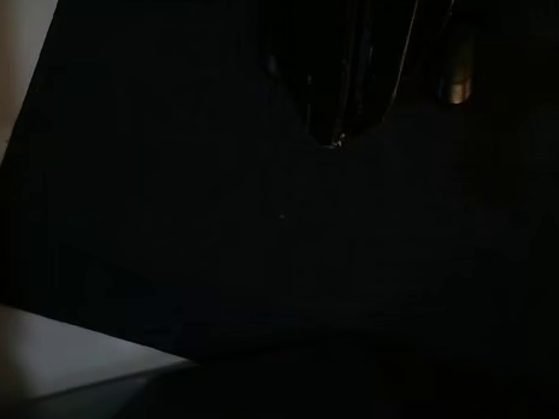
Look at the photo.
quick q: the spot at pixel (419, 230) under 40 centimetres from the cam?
No.
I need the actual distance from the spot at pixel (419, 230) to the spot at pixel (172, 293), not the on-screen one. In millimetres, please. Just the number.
336
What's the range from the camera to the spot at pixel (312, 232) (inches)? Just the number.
24.5
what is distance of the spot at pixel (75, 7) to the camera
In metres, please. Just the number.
0.565
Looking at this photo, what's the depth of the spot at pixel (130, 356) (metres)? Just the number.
0.628
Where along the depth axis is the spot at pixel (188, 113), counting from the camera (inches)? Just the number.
23.2
